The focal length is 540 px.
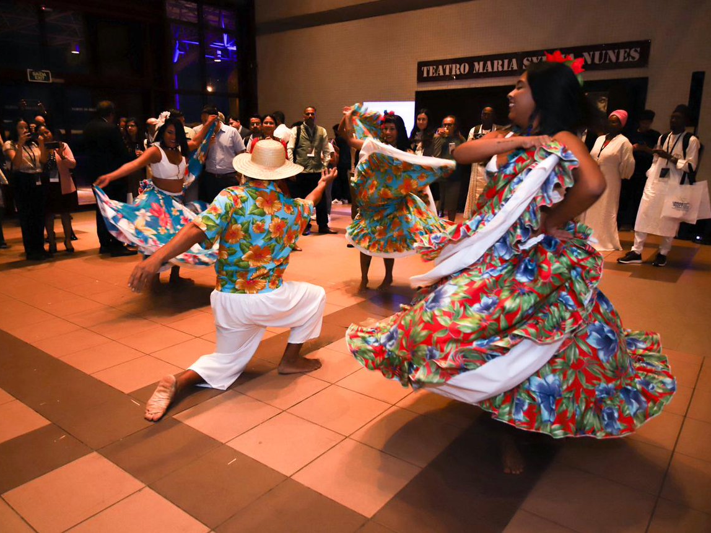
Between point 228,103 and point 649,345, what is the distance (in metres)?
12.3

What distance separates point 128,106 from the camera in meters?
11.4

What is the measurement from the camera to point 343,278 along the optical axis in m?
5.54

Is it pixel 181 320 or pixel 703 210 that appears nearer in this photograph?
pixel 181 320

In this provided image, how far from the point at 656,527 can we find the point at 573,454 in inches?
19.5

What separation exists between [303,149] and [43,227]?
3.48 m

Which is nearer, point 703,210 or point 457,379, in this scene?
point 457,379

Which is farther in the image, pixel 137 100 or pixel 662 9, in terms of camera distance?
pixel 137 100

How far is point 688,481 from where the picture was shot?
2.29 metres

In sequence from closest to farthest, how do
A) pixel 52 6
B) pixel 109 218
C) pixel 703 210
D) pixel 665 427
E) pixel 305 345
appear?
pixel 665 427
pixel 305 345
pixel 109 218
pixel 703 210
pixel 52 6

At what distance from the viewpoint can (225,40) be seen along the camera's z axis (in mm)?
12857

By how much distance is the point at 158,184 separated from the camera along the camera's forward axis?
16.2ft

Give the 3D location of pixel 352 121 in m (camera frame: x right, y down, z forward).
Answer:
(-0.03, -1.23, 4.61)

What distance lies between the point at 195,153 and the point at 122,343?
2.32 m

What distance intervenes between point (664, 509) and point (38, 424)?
112 inches

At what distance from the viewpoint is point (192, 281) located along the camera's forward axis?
542 centimetres

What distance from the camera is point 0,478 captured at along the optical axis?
2284mm

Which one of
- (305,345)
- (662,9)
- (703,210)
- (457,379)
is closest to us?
(457,379)

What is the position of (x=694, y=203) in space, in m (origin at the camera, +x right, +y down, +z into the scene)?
(3.64, -0.67, 5.85)

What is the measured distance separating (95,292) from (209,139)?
190 centimetres

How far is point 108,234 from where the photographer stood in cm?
666

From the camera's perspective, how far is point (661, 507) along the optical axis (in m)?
2.12

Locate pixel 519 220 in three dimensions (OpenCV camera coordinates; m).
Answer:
(0.64, -0.18, 2.14)
